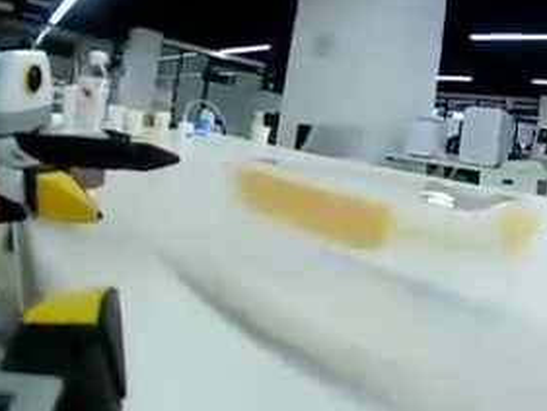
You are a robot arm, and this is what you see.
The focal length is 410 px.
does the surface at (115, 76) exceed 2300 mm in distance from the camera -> yes
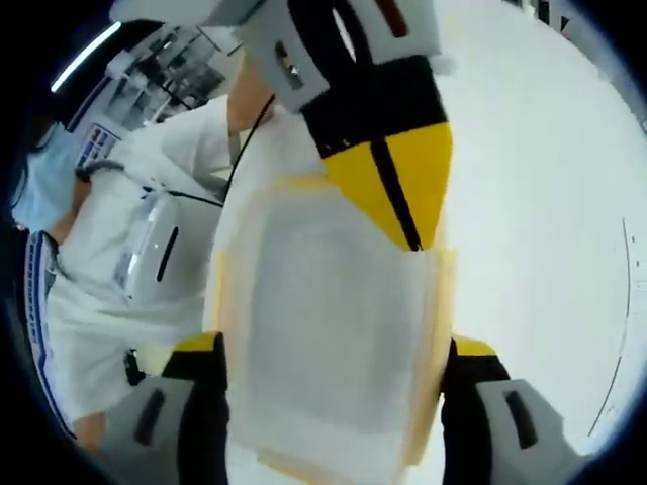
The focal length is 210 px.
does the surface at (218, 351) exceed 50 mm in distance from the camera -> yes
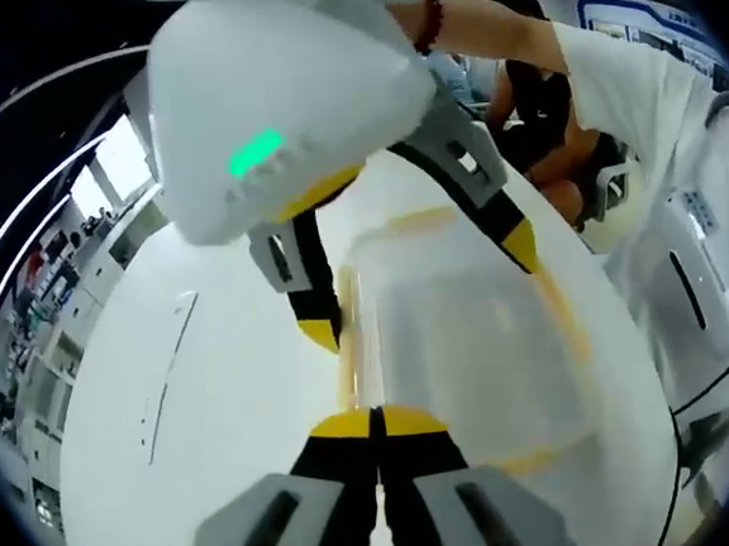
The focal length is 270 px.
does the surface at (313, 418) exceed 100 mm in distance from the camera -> yes
